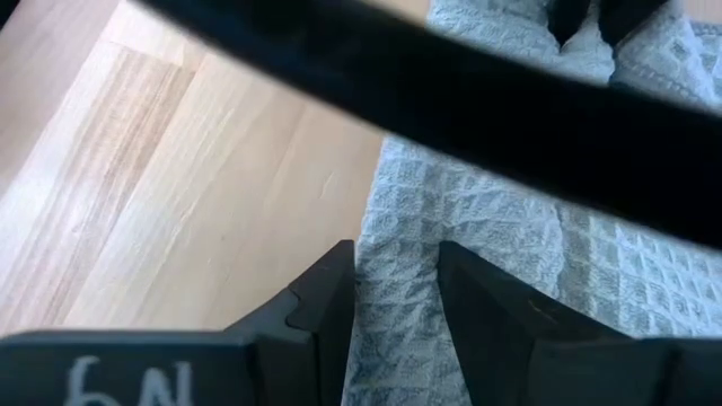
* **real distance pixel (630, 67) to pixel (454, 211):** 7.4cm.
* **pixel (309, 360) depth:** 6.0cm.
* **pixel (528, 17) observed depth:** 12.0cm.
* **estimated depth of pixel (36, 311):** 11.8cm.
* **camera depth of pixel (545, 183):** 10.7cm.
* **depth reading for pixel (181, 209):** 12.0cm.
